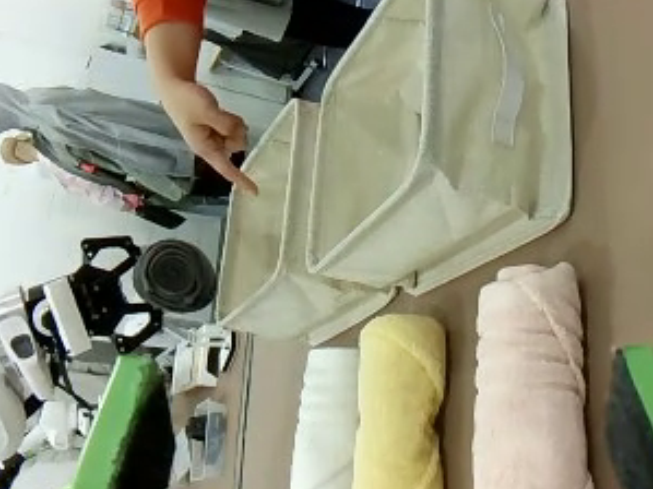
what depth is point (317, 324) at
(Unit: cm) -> Close to 97.1 cm.
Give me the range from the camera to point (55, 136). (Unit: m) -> It's about 2.773 m away.
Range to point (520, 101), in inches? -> The depth is 23.0 in.
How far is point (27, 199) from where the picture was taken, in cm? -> The camera is 521.0 cm from point (27, 199).
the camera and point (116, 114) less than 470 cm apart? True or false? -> True.
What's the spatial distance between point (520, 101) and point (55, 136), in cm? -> The distance is about 248.4 cm.
